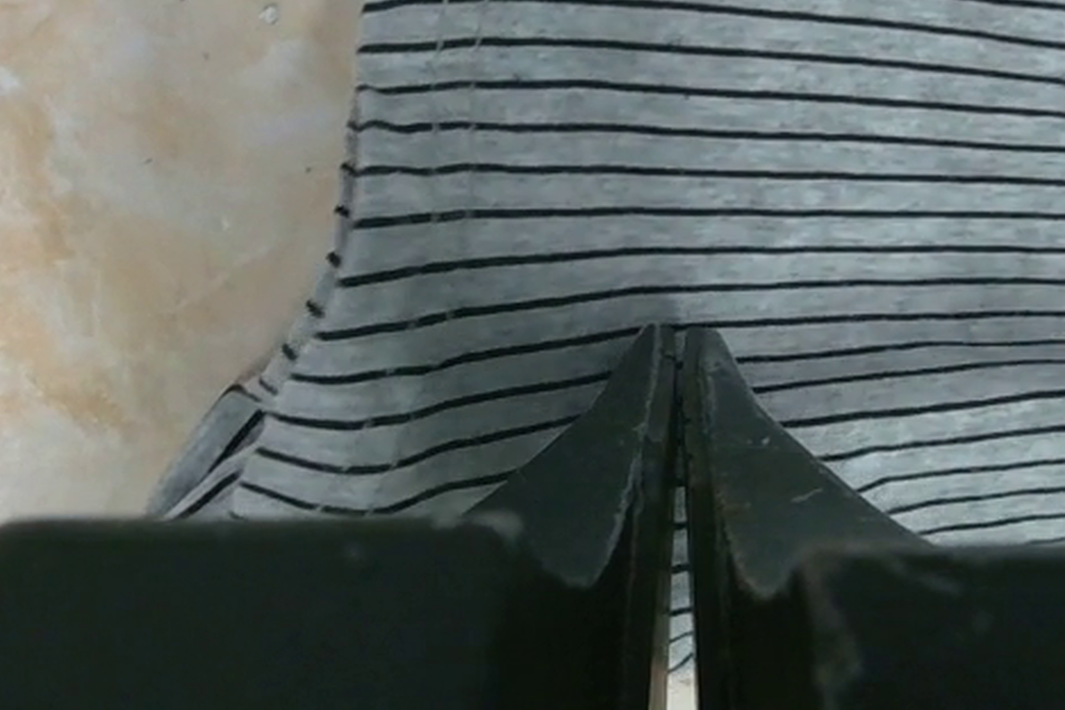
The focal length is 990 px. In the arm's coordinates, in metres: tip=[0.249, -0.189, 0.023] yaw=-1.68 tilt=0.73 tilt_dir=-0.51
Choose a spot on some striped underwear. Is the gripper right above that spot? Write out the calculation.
Striped underwear: pixel (993, 35)
Going straight down, the gripper lands at: (678, 355)
Offset right in the picture ≈ 0.056 m
Offset up in the picture ≈ 0.047 m
Picture right, in the arm's axes = (cos(yaw), sin(yaw)) = (cos(-1.68), sin(-1.68)) = (-0.109, -0.994)
Picture up, in the arm's axes = (-sin(yaw), cos(yaw)) = (0.994, -0.109)
Move = offset right * picture right + offset up * picture up = 0.056 * (-0.109, -0.994) + 0.047 * (0.994, -0.109) = (0.041, -0.061) m
Goal = tip + move = (0.249, -0.189) + (0.041, -0.061) = (0.290, -0.250) m
Length of the move = sqrt(0.041^2 + (-0.061)^2) = 0.073 m
Lined up (within 0.02 m)? 0.073 >= 0.02, so no
